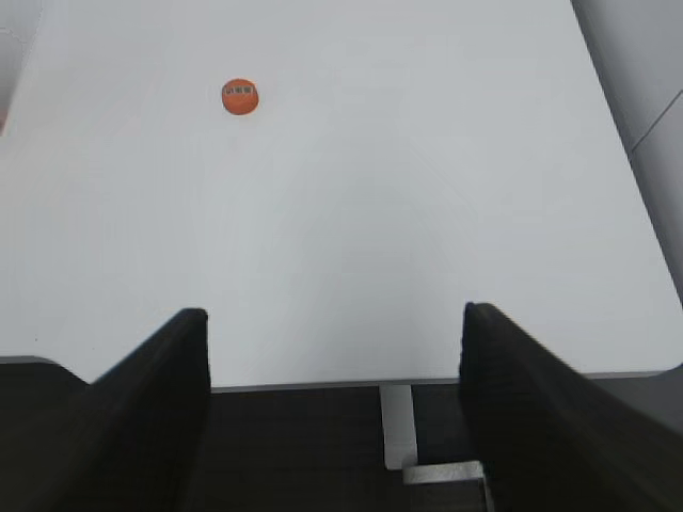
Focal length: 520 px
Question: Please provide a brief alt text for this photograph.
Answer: Small orange disc on a white table

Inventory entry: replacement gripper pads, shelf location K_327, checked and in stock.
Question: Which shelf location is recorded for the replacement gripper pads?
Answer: The recorded shelf location is K_327.

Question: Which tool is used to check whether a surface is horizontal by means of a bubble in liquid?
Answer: A spirit level

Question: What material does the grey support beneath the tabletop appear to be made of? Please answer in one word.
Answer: Metal

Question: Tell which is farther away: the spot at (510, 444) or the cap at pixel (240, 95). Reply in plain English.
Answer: Of the spot at (510, 444) and the cap at pixel (240, 95), the more distant from the viewpoint is the cap at pixel (240, 95).

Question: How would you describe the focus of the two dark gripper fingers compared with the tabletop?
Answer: The gripper fingers appear blurred, whereas the tabletop is in sharper focus.

